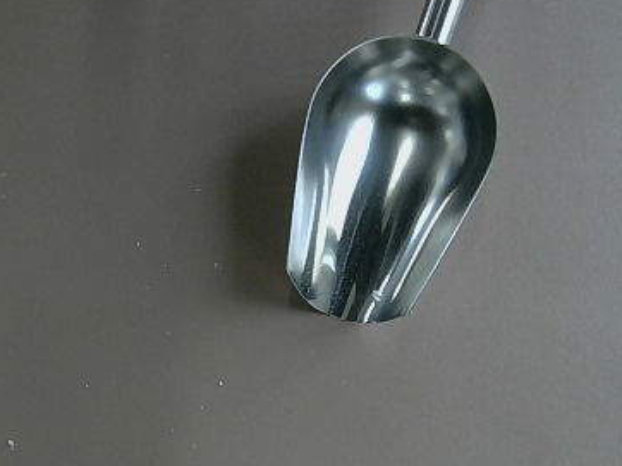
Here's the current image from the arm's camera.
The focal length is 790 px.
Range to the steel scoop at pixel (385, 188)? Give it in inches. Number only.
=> 16.1
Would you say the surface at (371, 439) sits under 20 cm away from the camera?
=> no
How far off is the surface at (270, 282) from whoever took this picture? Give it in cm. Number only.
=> 42.7
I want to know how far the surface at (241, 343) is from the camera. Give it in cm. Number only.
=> 42.1
